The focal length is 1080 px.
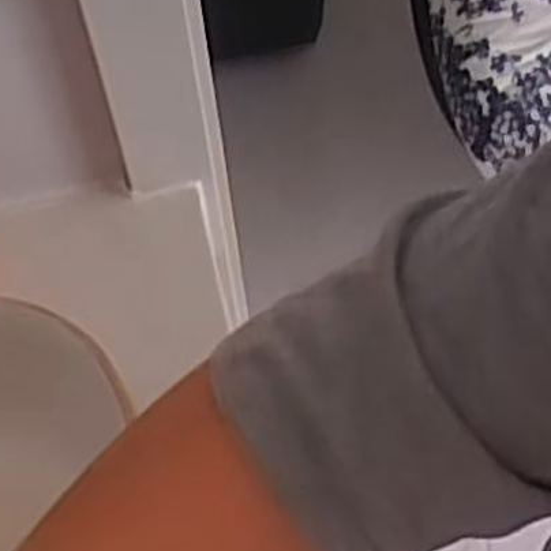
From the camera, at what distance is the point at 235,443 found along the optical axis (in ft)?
1.083

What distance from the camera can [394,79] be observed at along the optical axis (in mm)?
1689

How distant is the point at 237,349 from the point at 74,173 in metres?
0.312

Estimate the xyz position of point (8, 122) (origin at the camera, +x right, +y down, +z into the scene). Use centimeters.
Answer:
(-14.3, -8.4, 59.6)

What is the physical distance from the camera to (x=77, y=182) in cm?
63.5

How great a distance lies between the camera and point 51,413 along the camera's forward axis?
0.458 meters

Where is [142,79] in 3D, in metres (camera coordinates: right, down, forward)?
(-0.072, -0.106, 0.587)

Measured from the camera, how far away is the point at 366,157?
5.621 feet

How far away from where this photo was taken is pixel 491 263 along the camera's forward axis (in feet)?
0.982

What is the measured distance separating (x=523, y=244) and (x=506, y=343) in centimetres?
2.7

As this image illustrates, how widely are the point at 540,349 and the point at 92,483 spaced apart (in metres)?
0.151

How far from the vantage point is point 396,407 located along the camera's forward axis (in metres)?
0.311

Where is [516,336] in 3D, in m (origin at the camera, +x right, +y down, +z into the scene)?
(0.065, 0.017, 0.291)

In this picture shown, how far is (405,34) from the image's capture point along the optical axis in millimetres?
1664

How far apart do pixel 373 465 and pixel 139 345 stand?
57.1cm

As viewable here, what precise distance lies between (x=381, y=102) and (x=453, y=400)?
144.0 centimetres

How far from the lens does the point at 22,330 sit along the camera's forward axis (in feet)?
1.450
